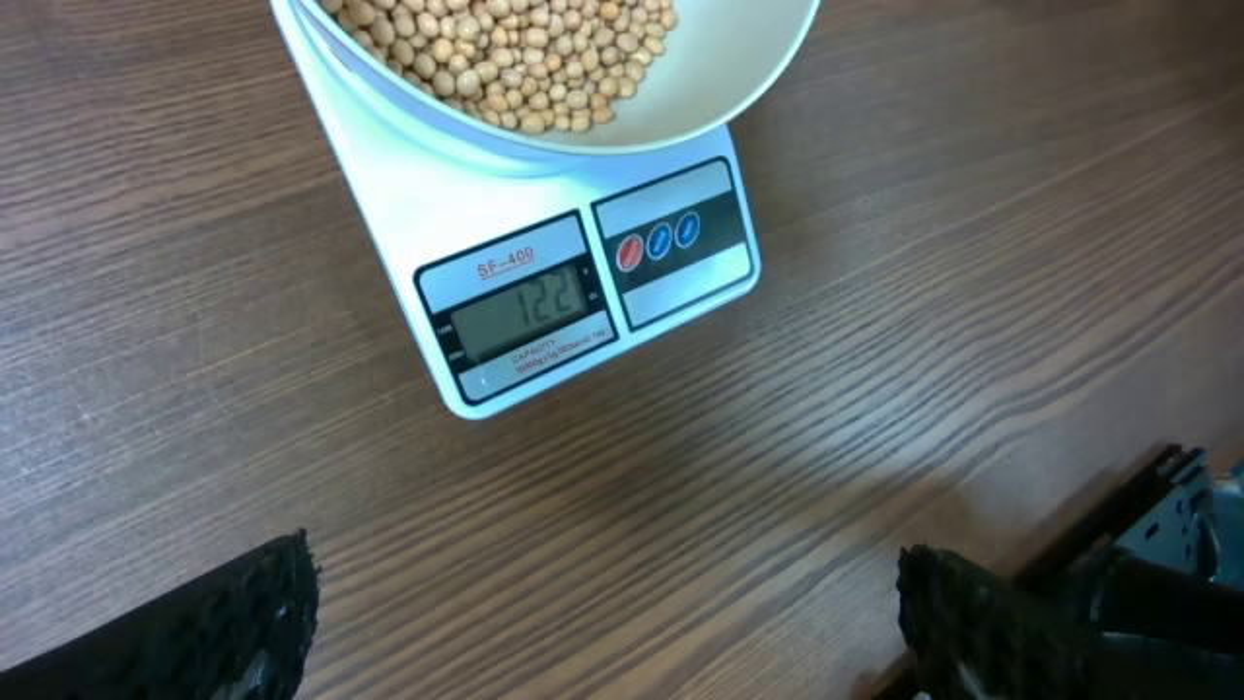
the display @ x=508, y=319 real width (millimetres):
20
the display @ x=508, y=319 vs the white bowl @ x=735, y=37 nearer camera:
white bowl
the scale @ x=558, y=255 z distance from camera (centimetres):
24
